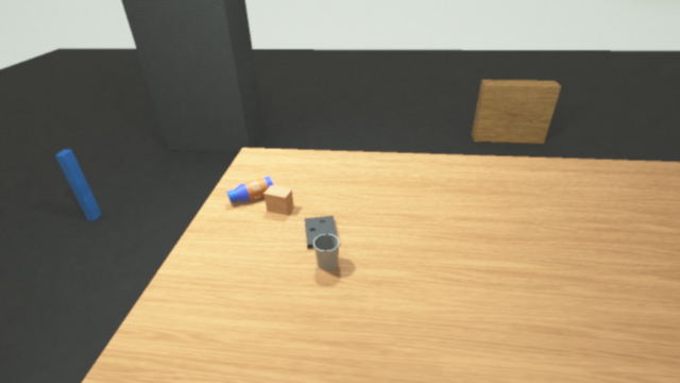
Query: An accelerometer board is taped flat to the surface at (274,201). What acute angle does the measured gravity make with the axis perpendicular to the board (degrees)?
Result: 89 degrees
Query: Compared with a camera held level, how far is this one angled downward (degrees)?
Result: 34 degrees
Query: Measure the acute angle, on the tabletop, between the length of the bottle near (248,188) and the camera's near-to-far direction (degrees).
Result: 62 degrees
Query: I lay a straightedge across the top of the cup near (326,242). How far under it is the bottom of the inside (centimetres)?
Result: 5.4 cm
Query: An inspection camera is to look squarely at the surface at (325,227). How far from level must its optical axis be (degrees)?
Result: 88 degrees
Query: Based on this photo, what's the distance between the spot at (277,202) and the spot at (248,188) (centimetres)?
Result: 9.4 cm
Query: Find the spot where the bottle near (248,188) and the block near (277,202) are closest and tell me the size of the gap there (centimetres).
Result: 2.4 cm
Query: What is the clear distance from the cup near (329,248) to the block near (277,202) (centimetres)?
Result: 16.3 cm
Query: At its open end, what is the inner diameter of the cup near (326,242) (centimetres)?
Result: 4.8 cm
